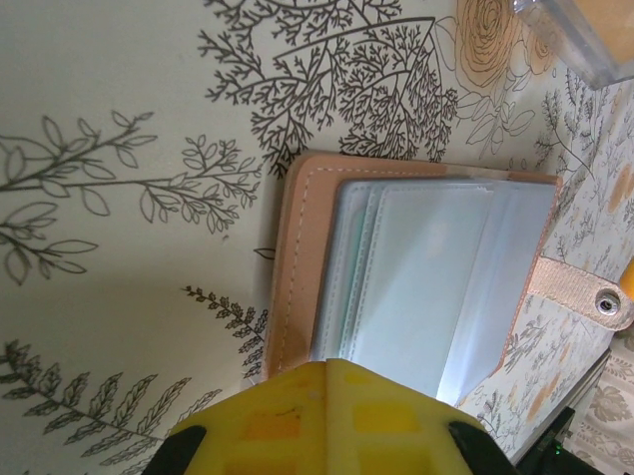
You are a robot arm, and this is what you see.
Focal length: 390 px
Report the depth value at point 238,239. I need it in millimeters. 80 mm
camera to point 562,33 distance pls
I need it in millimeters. 134 mm
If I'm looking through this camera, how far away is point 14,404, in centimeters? 6.2 cm
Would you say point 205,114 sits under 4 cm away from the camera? No
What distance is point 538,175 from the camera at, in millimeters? 158 mm
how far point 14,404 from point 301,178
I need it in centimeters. 6.1 cm
